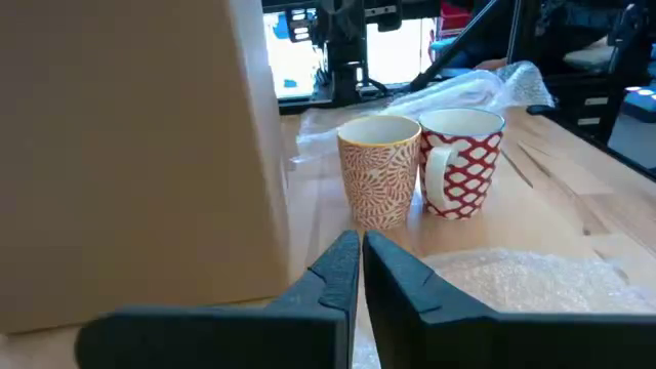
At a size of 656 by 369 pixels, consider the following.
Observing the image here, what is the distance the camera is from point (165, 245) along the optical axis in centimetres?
24.2

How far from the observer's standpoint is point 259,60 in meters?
0.260

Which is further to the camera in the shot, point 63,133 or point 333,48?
point 333,48

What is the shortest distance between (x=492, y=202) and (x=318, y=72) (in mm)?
478

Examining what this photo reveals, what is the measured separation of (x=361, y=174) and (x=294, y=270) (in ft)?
0.372

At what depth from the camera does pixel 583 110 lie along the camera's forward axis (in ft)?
2.133

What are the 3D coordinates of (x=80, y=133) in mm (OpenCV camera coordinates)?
(-150, -32, 197)

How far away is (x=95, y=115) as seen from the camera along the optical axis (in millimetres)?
193

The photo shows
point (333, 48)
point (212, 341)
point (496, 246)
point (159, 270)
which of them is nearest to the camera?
point (212, 341)

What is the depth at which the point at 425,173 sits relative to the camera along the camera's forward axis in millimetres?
343

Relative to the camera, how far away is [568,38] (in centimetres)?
64.4

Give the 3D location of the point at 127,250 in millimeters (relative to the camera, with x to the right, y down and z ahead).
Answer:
(-148, 46, 240)

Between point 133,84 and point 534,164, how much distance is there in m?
0.471

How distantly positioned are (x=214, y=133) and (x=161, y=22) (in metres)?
0.066

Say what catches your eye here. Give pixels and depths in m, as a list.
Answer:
- red-and-white lattice mug (463, 164): 0.326 m
- orange patterned mug (380, 170): 0.319 m

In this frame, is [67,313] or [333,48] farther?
[333,48]

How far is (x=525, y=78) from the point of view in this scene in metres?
0.593

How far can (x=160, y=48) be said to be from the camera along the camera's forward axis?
0.593ft
